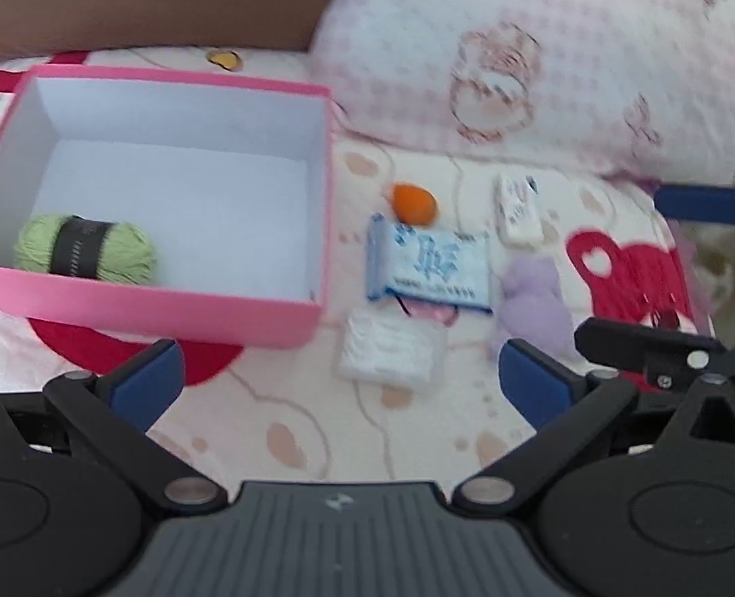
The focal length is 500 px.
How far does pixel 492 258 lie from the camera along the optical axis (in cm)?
51.3

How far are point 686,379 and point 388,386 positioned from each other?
0.317m

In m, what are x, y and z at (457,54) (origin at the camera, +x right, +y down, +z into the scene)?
(0.098, -0.253, 0.480)

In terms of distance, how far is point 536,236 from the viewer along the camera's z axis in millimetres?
514

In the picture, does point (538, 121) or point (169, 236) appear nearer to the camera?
point (169, 236)

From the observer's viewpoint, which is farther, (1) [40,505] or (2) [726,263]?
(2) [726,263]

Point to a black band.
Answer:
(88, 246)

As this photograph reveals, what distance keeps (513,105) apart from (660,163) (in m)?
0.243

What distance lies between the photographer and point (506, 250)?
1.710 feet

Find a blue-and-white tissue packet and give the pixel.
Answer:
[428,264]

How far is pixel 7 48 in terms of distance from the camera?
17.04 inches

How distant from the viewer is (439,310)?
1.562 ft

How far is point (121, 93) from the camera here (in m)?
0.395

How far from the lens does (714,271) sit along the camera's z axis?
841 millimetres

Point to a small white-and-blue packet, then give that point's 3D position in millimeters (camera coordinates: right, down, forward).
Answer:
[518, 209], at (164, -93, 523)

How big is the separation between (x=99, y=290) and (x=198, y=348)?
4.57 inches

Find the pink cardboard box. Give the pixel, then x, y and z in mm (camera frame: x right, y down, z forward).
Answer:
(143, 298), at (-153, 3, 324)

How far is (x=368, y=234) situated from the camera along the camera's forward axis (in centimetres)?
49.1

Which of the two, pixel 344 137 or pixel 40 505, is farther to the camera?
pixel 344 137

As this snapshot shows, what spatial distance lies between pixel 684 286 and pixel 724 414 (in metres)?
0.576

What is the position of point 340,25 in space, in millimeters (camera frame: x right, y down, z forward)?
(-26, -286, 476)
